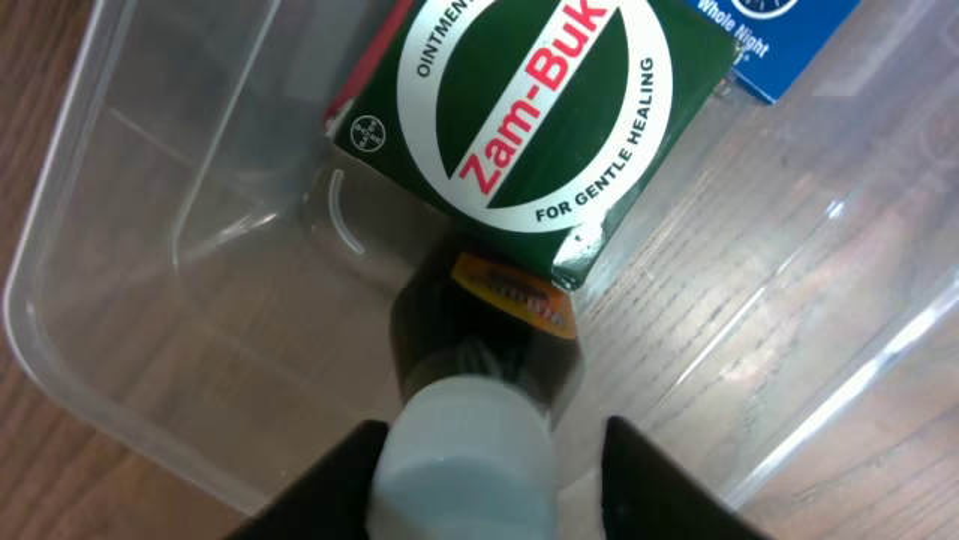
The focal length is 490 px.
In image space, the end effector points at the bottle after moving up.
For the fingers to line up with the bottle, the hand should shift 0.2 cm right.
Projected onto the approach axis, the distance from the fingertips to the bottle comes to 1.0 cm.
